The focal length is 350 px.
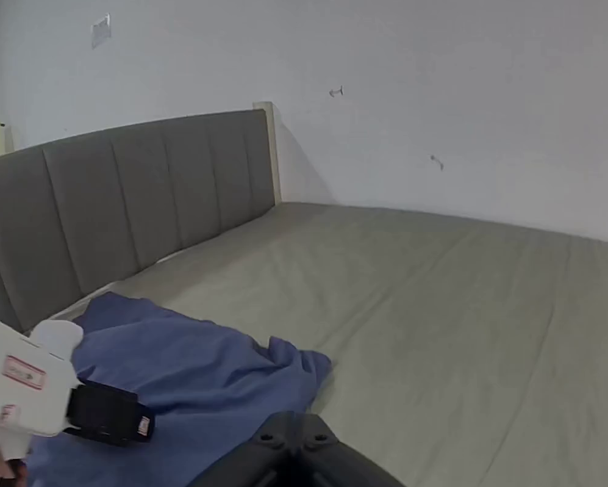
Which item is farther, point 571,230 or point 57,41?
point 57,41

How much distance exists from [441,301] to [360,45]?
2.770 feet

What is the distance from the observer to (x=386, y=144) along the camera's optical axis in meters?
1.069

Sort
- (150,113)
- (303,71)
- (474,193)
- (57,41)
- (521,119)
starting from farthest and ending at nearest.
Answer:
(57,41), (150,113), (303,71), (474,193), (521,119)

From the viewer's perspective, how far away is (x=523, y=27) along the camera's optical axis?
2.399 feet

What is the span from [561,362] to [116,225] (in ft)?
2.899

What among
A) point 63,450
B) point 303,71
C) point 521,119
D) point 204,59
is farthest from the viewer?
point 204,59

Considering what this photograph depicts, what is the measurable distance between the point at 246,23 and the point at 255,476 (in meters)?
1.400

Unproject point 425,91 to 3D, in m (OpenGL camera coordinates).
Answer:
(0.365, 0.459, -0.949)

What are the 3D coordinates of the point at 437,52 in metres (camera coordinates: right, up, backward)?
(0.394, 0.568, -0.885)

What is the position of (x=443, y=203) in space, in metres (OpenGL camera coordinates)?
(0.438, 0.130, -1.040)

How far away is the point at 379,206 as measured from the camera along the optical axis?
3.793ft

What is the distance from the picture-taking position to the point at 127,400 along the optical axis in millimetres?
265

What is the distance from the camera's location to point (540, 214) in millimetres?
888

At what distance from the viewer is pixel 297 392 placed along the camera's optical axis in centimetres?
37.8

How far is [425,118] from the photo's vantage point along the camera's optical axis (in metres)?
0.979

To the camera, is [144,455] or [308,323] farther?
[308,323]

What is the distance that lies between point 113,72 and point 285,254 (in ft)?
5.151

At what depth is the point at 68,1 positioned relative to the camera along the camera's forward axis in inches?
61.03

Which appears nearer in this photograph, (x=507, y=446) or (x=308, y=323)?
(x=507, y=446)

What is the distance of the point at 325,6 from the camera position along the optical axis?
98.4cm

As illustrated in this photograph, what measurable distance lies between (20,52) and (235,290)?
3.255 metres

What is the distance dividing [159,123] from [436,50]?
803 mm
